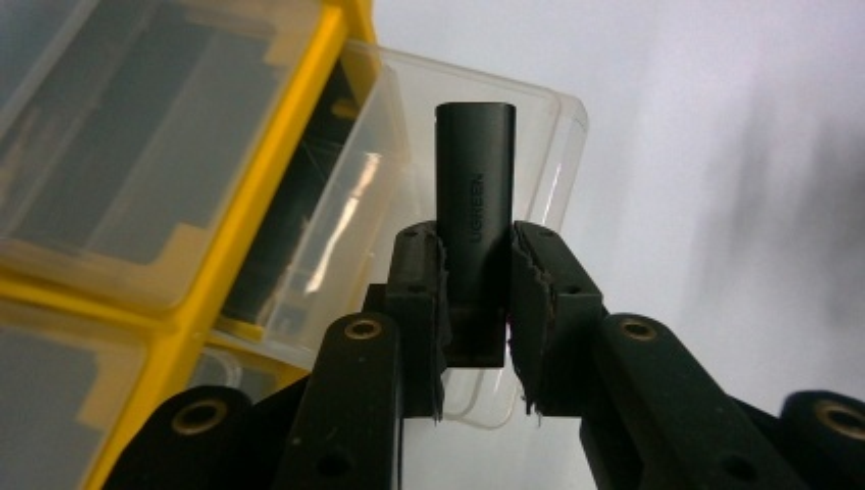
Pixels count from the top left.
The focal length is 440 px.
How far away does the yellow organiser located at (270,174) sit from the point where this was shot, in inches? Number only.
5.7
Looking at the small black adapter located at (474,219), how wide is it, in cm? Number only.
1.4
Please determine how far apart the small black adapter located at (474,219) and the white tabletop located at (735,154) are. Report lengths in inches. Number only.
9.7
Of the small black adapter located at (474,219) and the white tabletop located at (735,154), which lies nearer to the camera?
small black adapter
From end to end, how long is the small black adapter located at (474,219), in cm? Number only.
5.4
